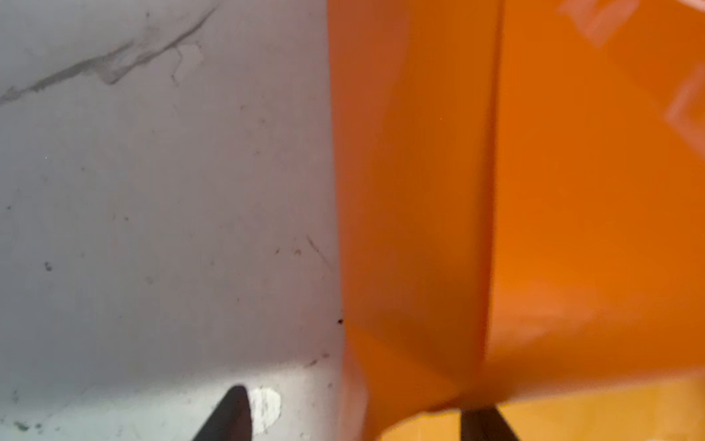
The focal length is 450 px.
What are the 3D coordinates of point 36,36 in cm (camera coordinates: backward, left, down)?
(-10.6, 7.6, -4.2)

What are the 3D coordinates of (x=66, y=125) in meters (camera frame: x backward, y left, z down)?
(-0.111, 0.071, -0.022)

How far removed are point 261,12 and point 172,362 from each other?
0.09 metres

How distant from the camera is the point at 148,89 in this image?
0.370 ft

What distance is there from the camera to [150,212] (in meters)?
0.12

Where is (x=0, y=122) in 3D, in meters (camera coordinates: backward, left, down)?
(-0.108, 0.085, -0.022)

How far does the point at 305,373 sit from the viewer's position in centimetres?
13.7

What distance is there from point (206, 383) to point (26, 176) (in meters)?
0.07

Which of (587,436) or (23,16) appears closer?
(23,16)

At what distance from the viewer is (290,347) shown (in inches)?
5.29

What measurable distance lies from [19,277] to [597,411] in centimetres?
17.8

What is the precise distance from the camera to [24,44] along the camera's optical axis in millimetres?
105

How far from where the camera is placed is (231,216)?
124 millimetres

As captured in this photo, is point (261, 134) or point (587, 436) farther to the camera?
point (587, 436)

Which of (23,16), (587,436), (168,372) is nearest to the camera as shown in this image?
(23,16)

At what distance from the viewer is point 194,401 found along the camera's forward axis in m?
0.13

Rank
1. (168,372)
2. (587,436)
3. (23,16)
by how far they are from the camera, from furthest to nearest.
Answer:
(587,436), (168,372), (23,16)

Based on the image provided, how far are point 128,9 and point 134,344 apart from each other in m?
0.08

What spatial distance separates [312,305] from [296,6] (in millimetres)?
78

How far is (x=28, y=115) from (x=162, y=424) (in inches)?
3.26

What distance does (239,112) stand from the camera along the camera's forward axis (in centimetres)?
11.9

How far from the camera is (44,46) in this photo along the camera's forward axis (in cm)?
10.6

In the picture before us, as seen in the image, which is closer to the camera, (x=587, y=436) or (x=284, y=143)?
(x=284, y=143)
